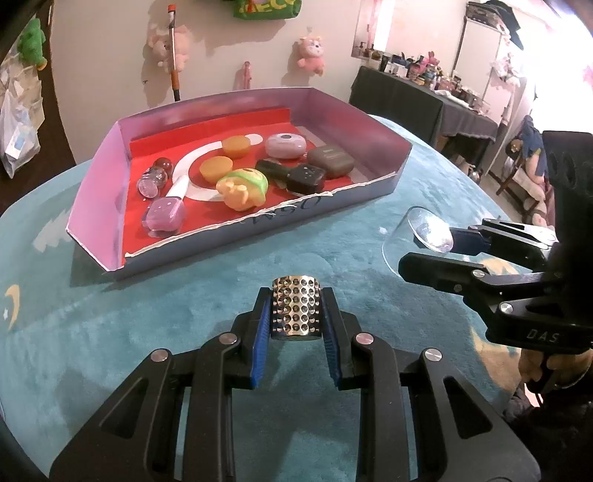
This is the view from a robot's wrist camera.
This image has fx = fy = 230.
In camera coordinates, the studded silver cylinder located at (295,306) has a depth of 0.10 meters.
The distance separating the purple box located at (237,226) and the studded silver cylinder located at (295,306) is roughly 0.08 meters.
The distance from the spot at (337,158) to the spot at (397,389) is 0.25 meters.
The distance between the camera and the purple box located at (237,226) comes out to 0.16 meters.
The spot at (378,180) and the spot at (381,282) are 0.10 meters apart.
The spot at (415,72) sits 1.15 meters from the camera.
